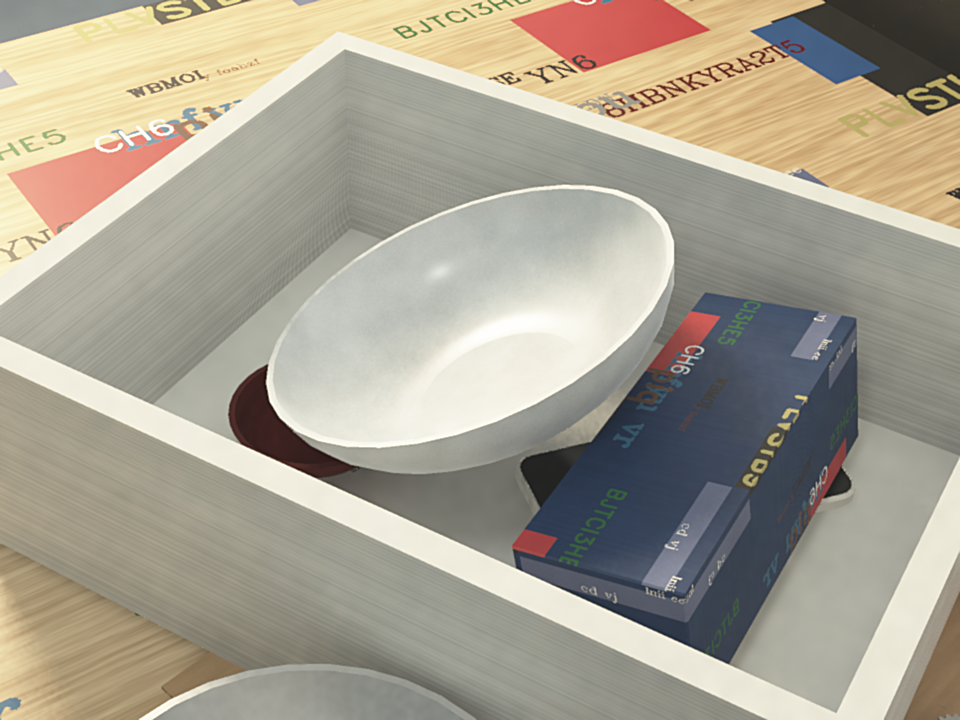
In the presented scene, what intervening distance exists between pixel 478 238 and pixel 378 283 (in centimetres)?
5.5

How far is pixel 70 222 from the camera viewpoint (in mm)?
882

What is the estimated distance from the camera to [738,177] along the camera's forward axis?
719mm

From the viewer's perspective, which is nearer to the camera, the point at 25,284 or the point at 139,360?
the point at 25,284

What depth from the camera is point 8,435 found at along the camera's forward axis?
2.062 ft

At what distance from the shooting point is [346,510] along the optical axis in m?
0.546

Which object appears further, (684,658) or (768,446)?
(768,446)

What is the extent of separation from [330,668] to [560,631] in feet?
0.344

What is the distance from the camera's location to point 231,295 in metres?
0.787

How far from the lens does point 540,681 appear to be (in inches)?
20.99

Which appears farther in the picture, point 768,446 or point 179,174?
point 179,174

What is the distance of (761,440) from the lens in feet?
2.071

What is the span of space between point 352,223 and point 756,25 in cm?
38.4

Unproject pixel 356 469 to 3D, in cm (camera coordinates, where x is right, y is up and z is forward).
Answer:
(-5.9, -5.2, 72.0)

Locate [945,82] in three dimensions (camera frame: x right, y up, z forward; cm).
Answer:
(32.0, 19.1, 103.4)

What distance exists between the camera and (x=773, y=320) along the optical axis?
70.2 centimetres

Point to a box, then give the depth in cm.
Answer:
(705, 473), 61.9 cm

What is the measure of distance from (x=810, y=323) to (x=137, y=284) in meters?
0.315
